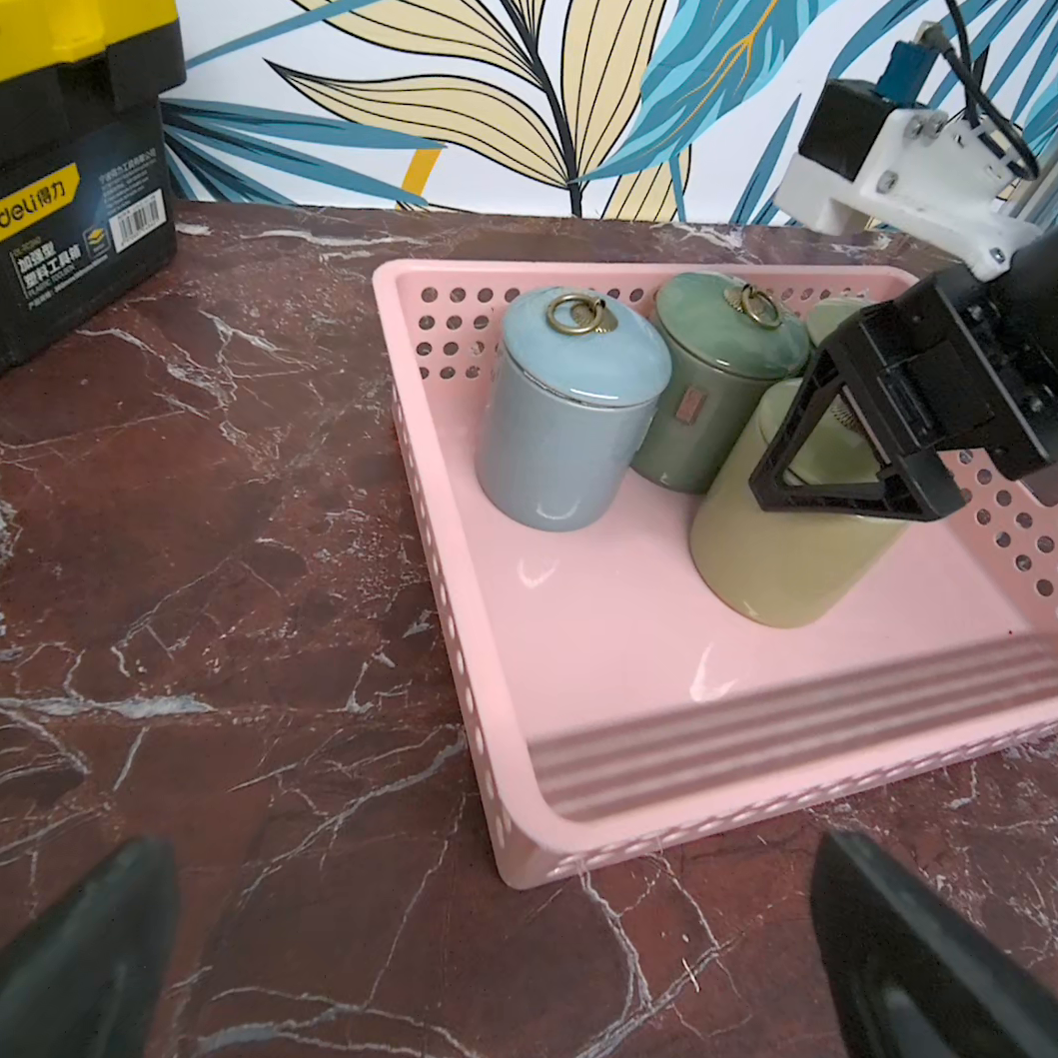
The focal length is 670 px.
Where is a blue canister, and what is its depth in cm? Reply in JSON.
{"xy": [583, 369], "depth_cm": 28.5}
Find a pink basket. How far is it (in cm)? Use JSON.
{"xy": [663, 722], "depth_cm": 28.7}
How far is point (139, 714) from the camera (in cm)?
25.3
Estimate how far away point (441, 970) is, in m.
0.22
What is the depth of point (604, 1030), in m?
0.22
